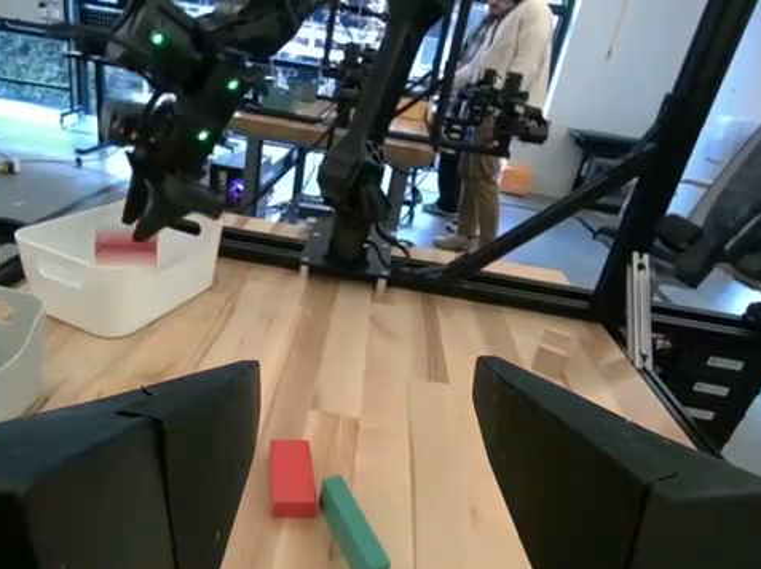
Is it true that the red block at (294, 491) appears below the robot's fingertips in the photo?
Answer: yes
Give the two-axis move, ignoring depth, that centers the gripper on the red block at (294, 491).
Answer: left 28 millimeters; down 195 millimeters
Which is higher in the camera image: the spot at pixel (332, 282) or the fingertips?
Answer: the spot at pixel (332, 282)
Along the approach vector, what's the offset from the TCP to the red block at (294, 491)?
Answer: 190 millimeters
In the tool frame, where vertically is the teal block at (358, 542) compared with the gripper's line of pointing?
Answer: down 196 millimeters
